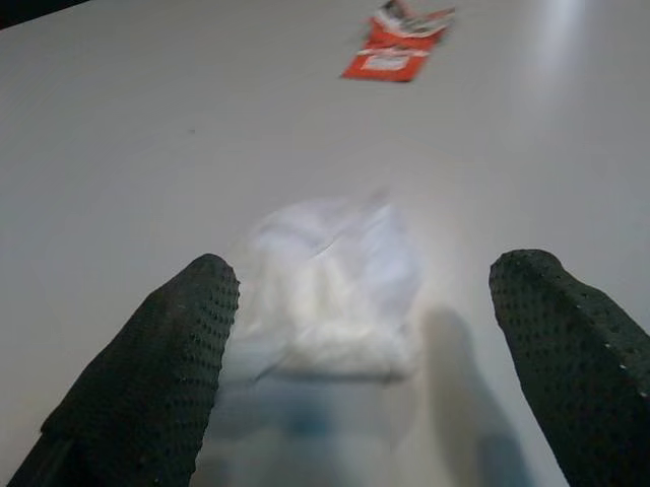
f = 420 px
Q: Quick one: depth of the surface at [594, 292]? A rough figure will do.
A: 7 cm
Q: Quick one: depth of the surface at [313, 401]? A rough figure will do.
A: 12 cm
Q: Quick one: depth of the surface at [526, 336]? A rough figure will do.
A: 8 cm
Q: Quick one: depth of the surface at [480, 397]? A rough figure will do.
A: 12 cm
